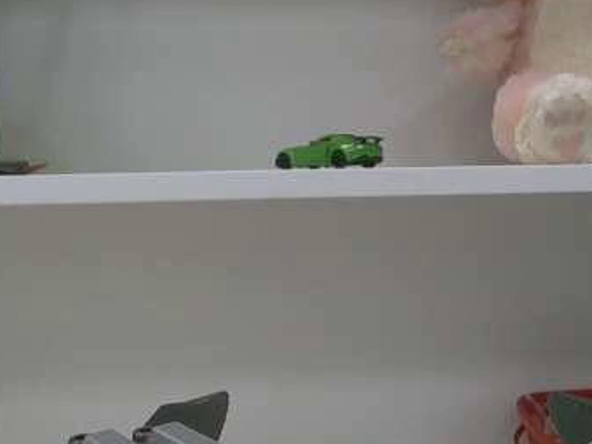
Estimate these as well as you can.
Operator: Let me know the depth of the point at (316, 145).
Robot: ~485 mm
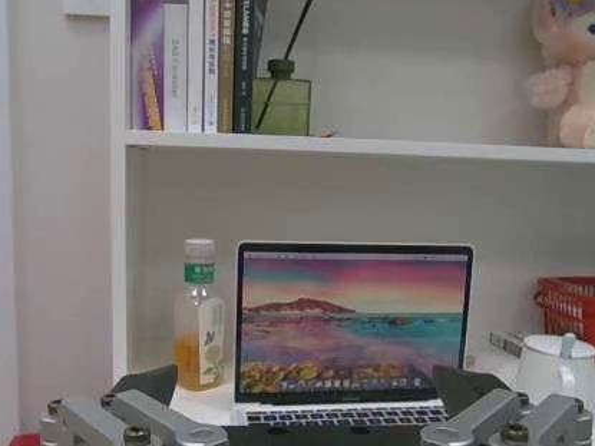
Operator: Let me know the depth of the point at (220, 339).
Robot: ~770 mm
